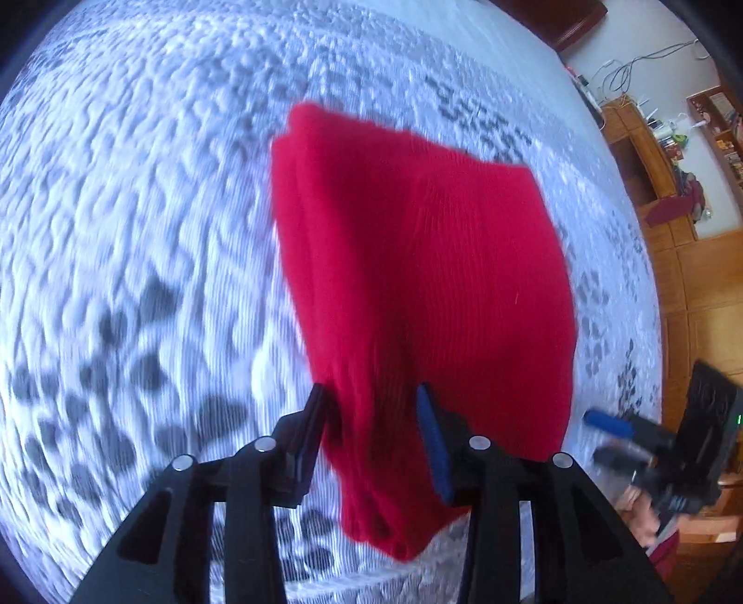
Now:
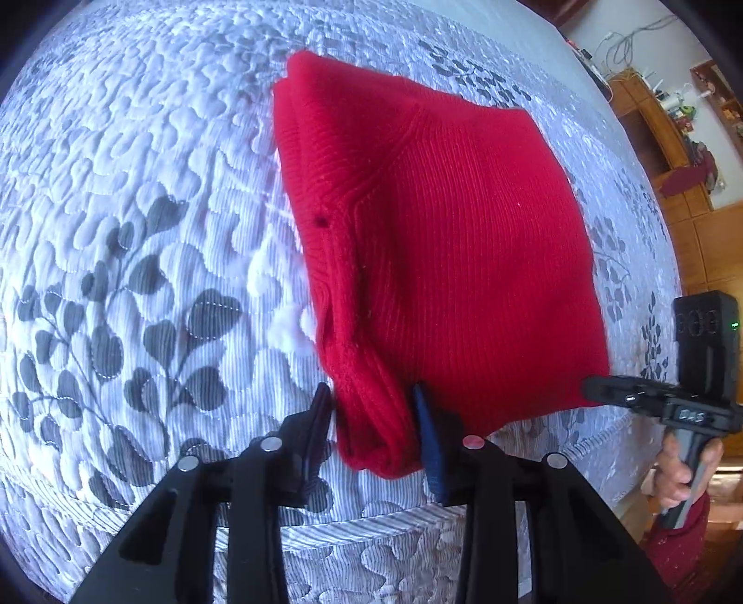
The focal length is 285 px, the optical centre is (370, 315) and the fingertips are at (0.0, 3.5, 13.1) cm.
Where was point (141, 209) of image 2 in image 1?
[133, 291]
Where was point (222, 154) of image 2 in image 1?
[216, 230]
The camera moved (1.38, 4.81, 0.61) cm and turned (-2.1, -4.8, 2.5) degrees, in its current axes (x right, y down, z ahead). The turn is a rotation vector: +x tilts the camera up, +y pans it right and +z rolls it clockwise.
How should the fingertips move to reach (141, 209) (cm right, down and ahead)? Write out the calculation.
Same point in image 1: (133, 291)
Lens distortion: too large to triangulate
Depth ≈ 11.1 cm
Right of the camera ≈ -12.7 cm
Down from the camera ≈ -5.9 cm
Offset = (right, down, depth) − fingertips = (-12.7, -5.9, 11.1) − (0.0, 3.5, 13.1) = (-12.7, -9.4, -2.0) cm
Would the fingertips close on that exact spot? no
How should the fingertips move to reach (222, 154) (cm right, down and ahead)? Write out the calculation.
Same point in image 1: (216, 230)
Lens distortion: too large to triangulate
Depth ≈ 13.4 cm
Right of the camera ≈ -8.9 cm
Down from the camera ≈ -9.7 cm
Offset = (right, down, depth) − fingertips = (-8.9, -9.7, 13.4) − (0.0, 3.5, 13.1) = (-8.9, -13.2, 0.3) cm
Would the fingertips close on that exact spot? no
